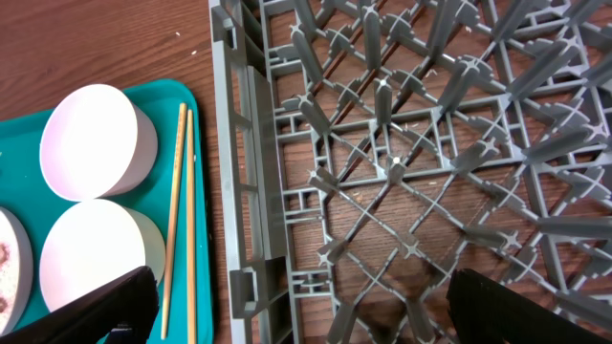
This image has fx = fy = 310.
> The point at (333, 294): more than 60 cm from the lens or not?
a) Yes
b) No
b)
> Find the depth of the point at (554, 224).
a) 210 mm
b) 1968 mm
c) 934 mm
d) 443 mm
a)
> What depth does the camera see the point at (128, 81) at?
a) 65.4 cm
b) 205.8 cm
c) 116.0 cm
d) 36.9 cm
d)
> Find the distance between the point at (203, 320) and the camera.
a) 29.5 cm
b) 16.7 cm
a)
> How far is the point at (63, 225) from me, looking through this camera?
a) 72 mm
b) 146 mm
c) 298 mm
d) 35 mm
c)
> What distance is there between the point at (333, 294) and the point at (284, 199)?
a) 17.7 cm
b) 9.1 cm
b)
